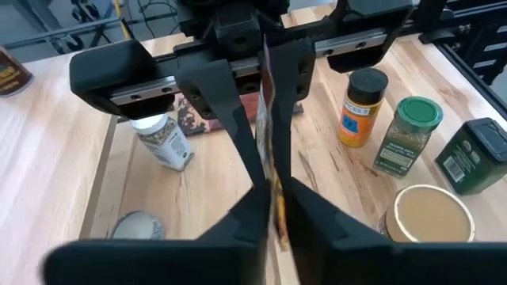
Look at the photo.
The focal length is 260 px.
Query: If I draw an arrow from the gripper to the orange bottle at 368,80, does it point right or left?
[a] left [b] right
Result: [b]
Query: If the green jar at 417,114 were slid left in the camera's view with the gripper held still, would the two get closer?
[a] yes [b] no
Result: [a]
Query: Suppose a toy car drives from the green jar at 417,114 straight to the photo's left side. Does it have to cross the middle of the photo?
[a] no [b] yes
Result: [b]
